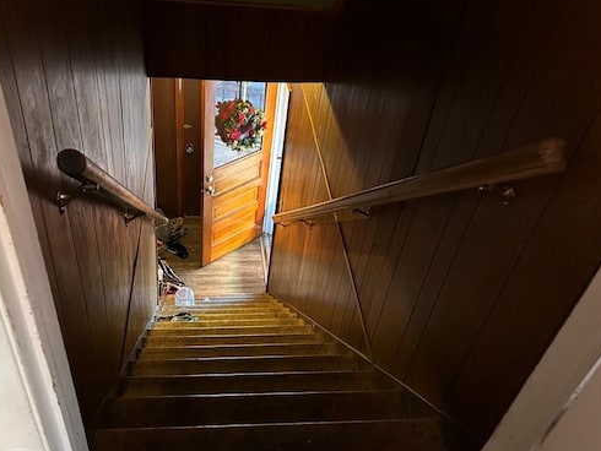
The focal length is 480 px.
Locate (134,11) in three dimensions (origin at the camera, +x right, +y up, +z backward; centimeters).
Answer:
(-77, 98, -216)

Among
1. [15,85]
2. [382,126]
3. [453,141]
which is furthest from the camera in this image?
[382,126]

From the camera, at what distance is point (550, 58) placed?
3.28 ft

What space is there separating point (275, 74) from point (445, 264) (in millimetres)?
1833

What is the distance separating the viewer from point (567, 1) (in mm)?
957

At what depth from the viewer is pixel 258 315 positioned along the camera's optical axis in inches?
148

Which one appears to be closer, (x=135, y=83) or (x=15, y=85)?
(x=15, y=85)

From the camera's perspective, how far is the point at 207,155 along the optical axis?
4085 millimetres

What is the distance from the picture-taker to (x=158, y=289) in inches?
161

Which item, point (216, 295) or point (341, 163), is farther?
point (216, 295)

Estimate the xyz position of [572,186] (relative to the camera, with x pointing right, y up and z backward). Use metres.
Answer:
(0.52, 0.07, -0.96)

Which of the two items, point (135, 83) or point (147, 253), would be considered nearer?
point (135, 83)

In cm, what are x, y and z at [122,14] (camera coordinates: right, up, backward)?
(-70, 82, -182)

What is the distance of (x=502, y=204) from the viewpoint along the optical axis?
1166 mm

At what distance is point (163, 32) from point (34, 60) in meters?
1.91

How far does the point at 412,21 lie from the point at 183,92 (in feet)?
11.7

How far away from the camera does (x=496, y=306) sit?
122cm

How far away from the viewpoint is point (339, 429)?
1.42 metres

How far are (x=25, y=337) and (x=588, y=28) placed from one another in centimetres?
109

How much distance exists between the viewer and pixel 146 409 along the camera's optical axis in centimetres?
153

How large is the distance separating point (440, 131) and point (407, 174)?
25 cm

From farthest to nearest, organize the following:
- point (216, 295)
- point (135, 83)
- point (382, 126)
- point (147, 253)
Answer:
1. point (216, 295)
2. point (147, 253)
3. point (135, 83)
4. point (382, 126)

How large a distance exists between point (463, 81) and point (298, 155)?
2325mm
